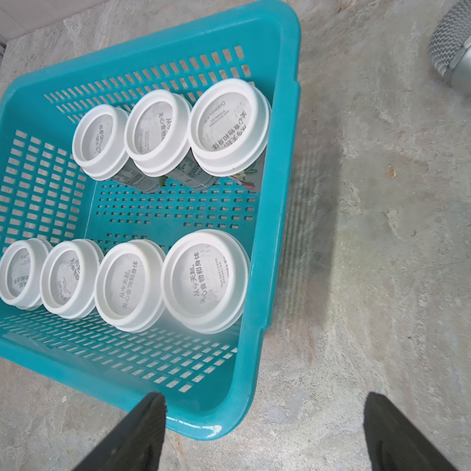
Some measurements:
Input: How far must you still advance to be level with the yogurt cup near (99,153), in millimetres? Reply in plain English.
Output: The forward distance from the fingertips along the approach axis to the yogurt cup near (99,153) is 225 millimetres.
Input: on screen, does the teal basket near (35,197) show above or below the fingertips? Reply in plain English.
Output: In the photo, the teal basket near (35,197) is above the fingertips.
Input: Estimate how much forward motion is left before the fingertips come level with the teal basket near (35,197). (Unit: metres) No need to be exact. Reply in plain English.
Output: Measured along the approach axis, the fingertips are short of the teal basket near (35,197) by 0.26 metres.
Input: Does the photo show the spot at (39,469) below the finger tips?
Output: Yes.
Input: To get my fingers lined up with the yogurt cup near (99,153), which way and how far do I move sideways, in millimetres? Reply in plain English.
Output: Lining my fingers up with the yogurt cup near (99,153) takes a sideways move of 173 millimetres to the left.
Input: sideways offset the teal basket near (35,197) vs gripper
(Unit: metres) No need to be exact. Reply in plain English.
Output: Taken left-right from the claw, the teal basket near (35,197) is located 0.29 metres to the left.
